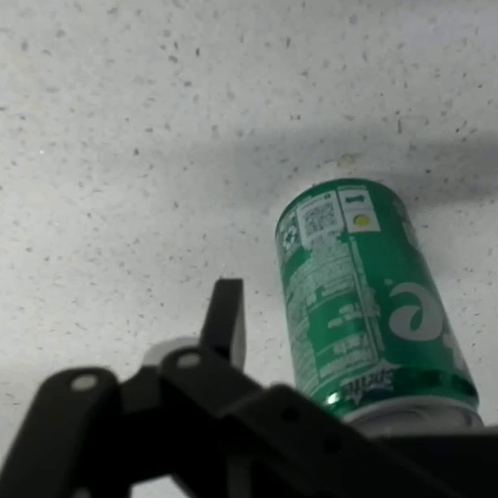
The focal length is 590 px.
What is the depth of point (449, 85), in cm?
21.6
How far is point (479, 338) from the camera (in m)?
0.33
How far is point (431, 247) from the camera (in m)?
0.28
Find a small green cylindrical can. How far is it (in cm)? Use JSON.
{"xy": [381, 370], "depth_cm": 17.1}
